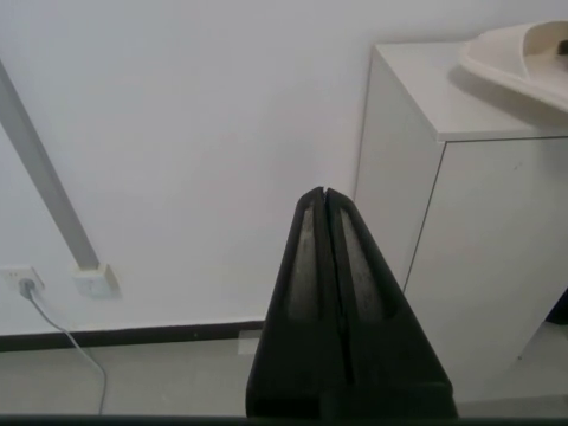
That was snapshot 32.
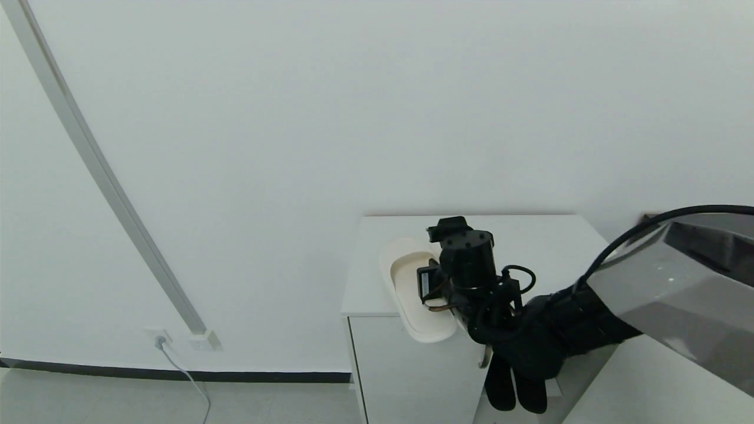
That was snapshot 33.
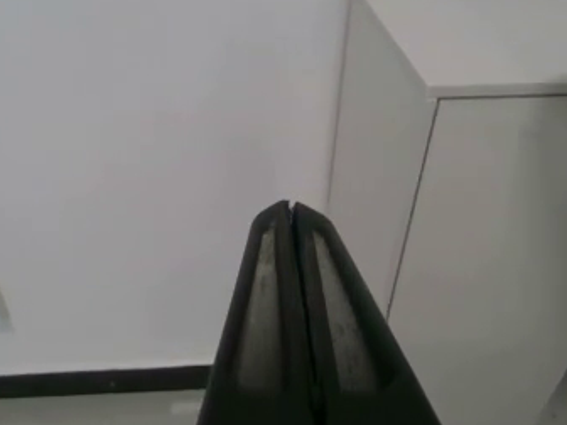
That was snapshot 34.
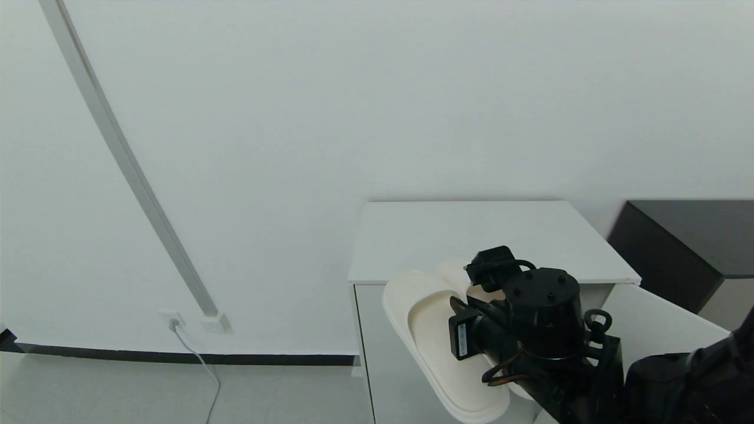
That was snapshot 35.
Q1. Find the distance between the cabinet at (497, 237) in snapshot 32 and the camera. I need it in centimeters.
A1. The distance between the camera and the cabinet at (497, 237) in snapshot 32 comes out to 39.8cm.

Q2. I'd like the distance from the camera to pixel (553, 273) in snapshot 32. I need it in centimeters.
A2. The z-distance from the camera to pixel (553, 273) in snapshot 32 is 44.8cm.

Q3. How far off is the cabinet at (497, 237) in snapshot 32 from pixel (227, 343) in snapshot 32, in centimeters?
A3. Taking depth into account, pixel (227, 343) in snapshot 32 and the cabinet at (497, 237) in snapshot 32 are 64.9cm apart.

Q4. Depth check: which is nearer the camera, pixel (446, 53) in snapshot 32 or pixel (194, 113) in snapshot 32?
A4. Measured from the camera, the closer of pixel (446, 53) in snapshot 32 and pixel (194, 113) in snapshot 32 is pixel (446, 53) in snapshot 32.

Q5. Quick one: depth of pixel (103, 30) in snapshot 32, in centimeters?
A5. From the look of it, pixel (103, 30) in snapshot 32 is 48.0cm from the camera.

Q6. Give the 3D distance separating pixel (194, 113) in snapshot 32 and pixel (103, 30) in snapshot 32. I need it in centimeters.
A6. Measured point to point, pixel (194, 113) in snapshot 32 and pixel (103, 30) in snapshot 32 are 14.5cm apart.

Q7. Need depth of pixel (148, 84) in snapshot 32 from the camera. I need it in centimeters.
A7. The camera is separated from pixel (148, 84) in snapshot 32 by 52.4cm.

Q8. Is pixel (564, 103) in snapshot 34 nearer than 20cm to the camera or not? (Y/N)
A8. N

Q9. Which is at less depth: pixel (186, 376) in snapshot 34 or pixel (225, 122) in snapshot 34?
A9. Of pixel (225, 122) in snapshot 34 and pixel (186, 376) in snapshot 34, the one nearer the lens is pixel (225, 122) in snapshot 34.

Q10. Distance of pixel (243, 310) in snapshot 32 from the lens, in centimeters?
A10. The distance between the camera and pixel (243, 310) in snapshot 32 comes out to 83.3cm.

